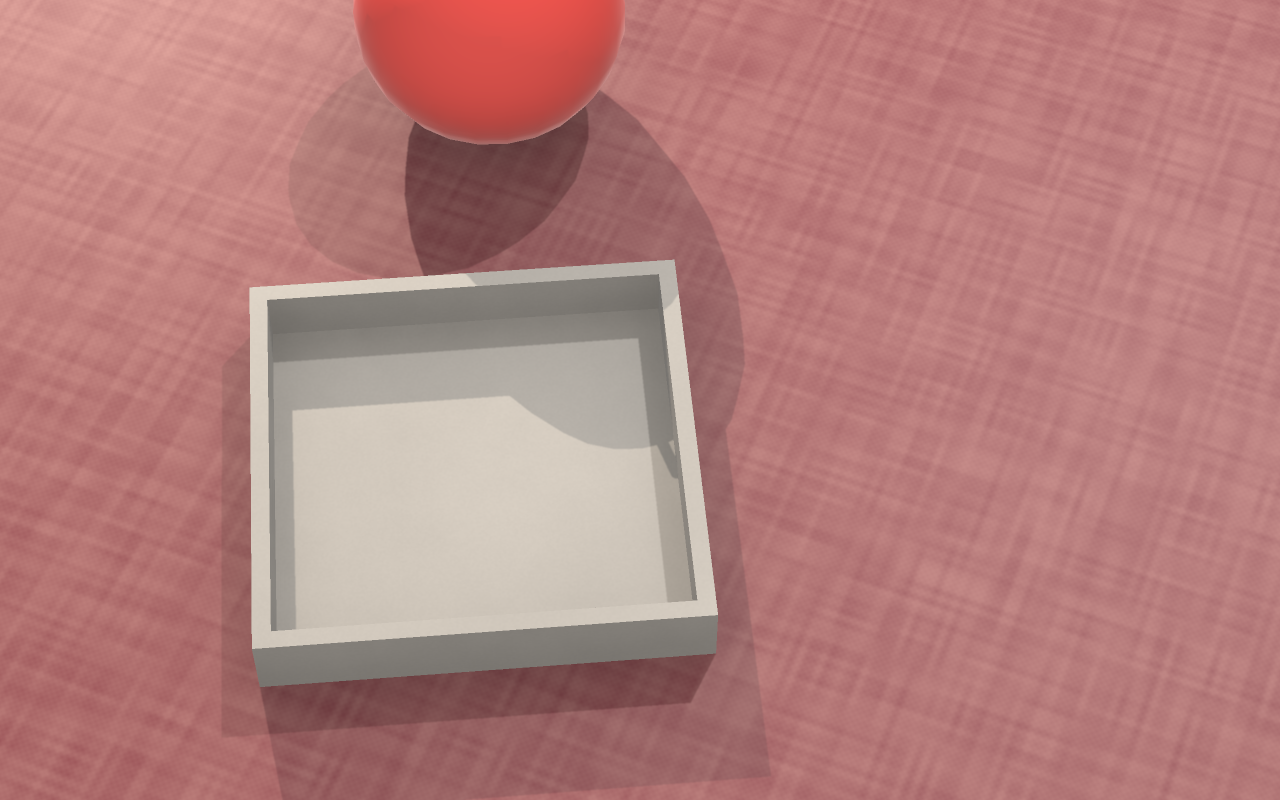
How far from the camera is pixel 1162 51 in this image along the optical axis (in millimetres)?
730

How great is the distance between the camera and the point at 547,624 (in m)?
0.605

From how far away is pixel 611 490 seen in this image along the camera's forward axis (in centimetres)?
64.2

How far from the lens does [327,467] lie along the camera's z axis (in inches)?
25.43

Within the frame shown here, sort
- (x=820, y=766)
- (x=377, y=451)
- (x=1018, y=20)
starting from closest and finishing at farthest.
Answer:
(x=820, y=766) < (x=377, y=451) < (x=1018, y=20)

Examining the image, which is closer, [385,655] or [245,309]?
[385,655]

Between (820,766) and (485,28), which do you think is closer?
(820,766)

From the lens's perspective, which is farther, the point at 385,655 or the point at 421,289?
the point at 421,289

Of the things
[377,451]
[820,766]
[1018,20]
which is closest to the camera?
[820,766]

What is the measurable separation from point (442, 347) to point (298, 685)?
97 millimetres

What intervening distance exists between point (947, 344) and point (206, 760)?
20.5cm

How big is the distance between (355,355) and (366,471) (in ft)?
0.112

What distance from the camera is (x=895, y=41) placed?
0.731 meters

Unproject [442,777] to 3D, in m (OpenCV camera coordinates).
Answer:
(-0.043, 0.082, 0.601)

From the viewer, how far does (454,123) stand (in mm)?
681

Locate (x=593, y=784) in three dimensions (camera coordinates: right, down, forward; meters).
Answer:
(-0.010, 0.084, 0.600)

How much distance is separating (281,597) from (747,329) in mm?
134

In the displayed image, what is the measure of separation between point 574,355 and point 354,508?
67 millimetres

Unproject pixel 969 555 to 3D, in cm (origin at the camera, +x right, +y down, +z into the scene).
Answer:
(7.6, 3.6, 63.6)

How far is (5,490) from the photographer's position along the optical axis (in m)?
0.645

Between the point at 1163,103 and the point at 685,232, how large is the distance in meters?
0.133

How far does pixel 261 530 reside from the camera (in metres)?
0.619

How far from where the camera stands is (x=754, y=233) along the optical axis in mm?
692
